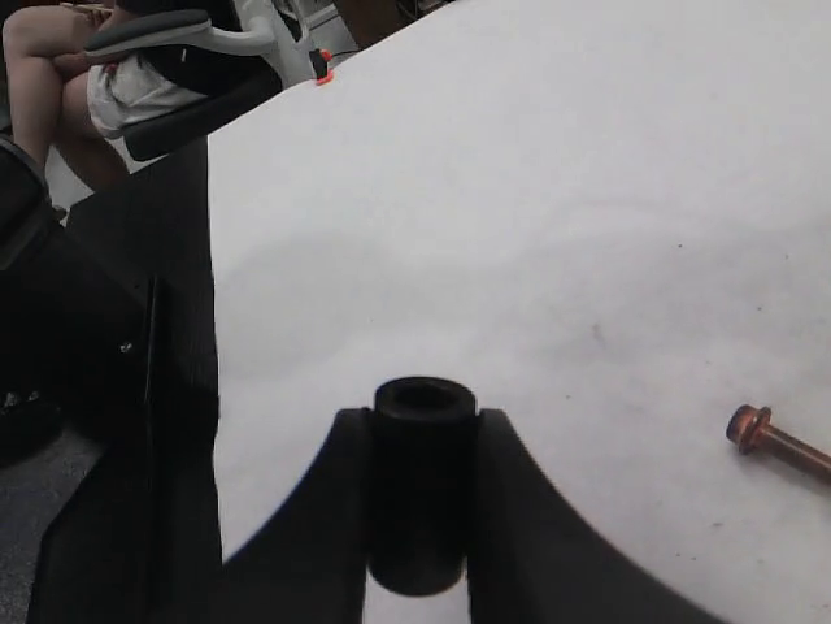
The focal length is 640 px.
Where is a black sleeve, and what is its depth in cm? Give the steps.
Location: (420, 482)
Endpoints: (419, 596), (426, 378)
Apparent size = sqrt((426 - 419)^2 + (596 - 378)^2) = 218 px
Real size ≈ 3.7 cm
Depth = focal length * real size / apparent size = 640 * 3.7 / 218 = 10.9 cm
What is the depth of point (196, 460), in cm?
35.1
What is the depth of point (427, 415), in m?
0.108
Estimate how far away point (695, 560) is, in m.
0.226
